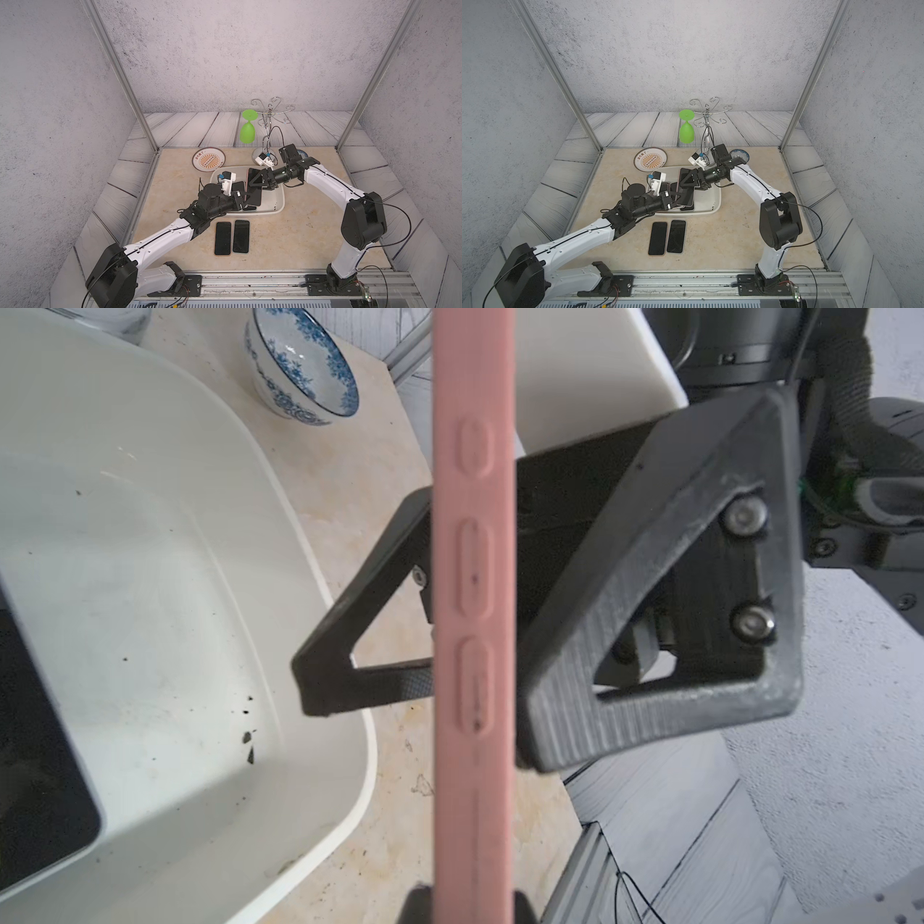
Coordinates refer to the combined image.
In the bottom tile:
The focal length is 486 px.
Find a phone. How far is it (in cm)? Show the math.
Location: (474, 618)
Edges: (432, 599), (515, 599)
Apparent span = 515 - 432 = 83 px
Real span ~ 1.0 cm
Distance = focal length * real span / apparent span = 486 * 1.0 / 83 = 5.9 cm
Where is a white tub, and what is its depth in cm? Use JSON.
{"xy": [223, 505], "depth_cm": 32.0}
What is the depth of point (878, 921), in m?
0.30
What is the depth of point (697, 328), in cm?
15.5
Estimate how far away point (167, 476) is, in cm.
31.1
